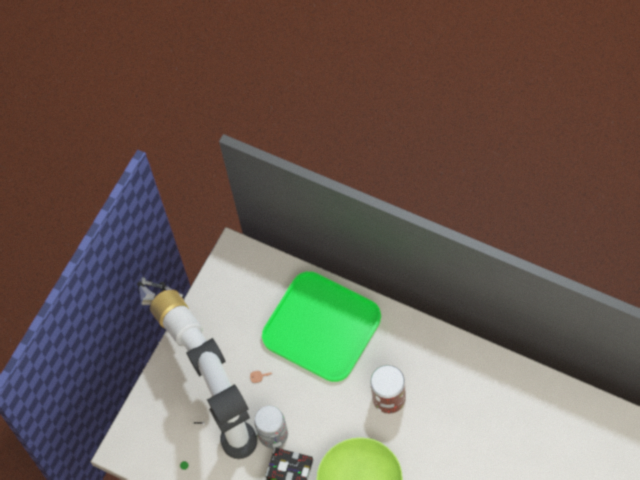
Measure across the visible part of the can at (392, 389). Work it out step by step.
Real size ~ 7.2 cm
Edge pixels: (371, 389), (405, 389)
Apparent size = 405 - 371 = 34 px
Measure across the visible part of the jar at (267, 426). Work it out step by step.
Real size ~ 6.1 cm
Edge pixels: (257, 430), (285, 422)
Apparent size = sqrt((285 - 257)**2 + (430 - 422)**2) = 29 px
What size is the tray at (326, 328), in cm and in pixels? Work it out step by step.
Real size ~ 22.1 cm
Edge pixels: (278, 303), (364, 348)
Apparent size = sqrt((364 - 278)**2 + (348 - 303)**2) = 97 px
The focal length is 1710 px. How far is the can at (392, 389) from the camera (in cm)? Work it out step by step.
Distance = focal length * real size / apparent size = 1710 * 7.2 / 34 = 362.1 cm
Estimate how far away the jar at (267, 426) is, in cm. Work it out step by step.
Distance = focal length * real size / apparent size = 1710 * 6.1 / 29 = 359.7 cm
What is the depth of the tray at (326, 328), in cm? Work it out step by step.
Distance = focal length * real size / apparent size = 1710 * 22.1 / 97 = 389.6 cm
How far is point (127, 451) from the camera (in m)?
3.719
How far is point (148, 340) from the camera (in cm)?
432.7
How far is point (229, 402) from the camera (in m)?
3.427
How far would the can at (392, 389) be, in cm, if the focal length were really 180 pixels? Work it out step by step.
Distance = focal length * real size / apparent size = 180 * 7.2 / 34 = 38.1 cm
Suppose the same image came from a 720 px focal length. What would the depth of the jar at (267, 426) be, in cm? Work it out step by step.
Distance = focal length * real size / apparent size = 720 * 6.1 / 29 = 151.4 cm
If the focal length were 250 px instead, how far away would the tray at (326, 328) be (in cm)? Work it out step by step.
Distance = focal length * real size / apparent size = 250 * 22.1 / 97 = 57.0 cm
